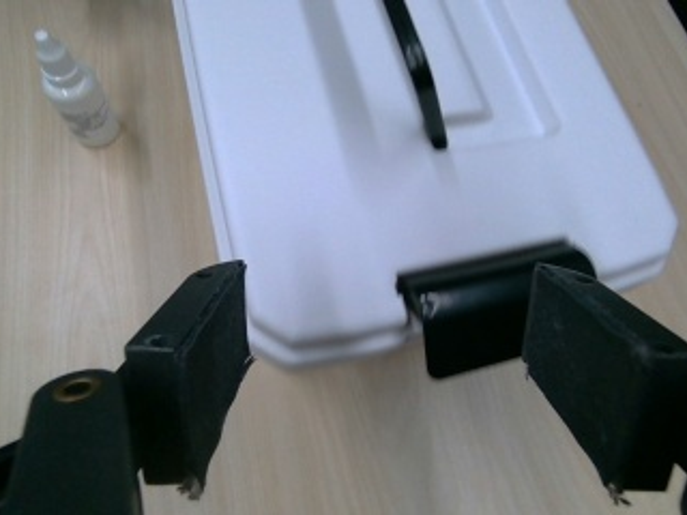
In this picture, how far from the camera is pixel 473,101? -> Roughly 19.9 centimetres from the viewpoint.
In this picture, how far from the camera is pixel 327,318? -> Roughly 15.5 centimetres from the viewpoint.
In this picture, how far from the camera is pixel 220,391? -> Roughly 8.1 centimetres from the viewpoint.
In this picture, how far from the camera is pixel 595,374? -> Roughly 7.7 centimetres from the viewpoint.
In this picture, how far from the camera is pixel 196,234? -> Roughly 31.0 centimetres from the viewpoint.
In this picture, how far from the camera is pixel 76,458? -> Roughly 5.3 centimetres from the viewpoint.
